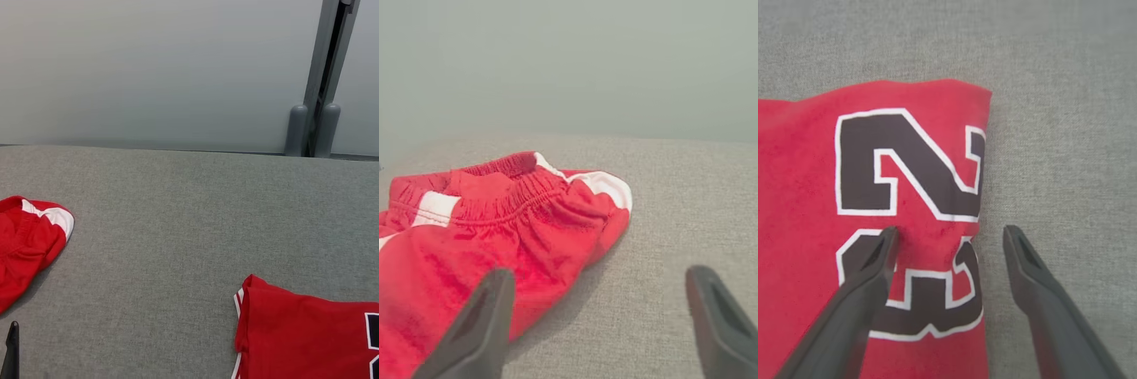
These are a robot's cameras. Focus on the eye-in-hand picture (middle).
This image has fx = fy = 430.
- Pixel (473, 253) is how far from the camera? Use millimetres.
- About 234 millimetres.
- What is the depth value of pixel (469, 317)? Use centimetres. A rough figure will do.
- About 9 centimetres.
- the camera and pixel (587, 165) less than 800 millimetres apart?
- Yes.
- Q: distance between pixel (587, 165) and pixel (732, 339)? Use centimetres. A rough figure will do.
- About 34 centimetres.
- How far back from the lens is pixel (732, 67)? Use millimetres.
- About 726 millimetres.
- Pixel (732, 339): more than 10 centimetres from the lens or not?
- No.
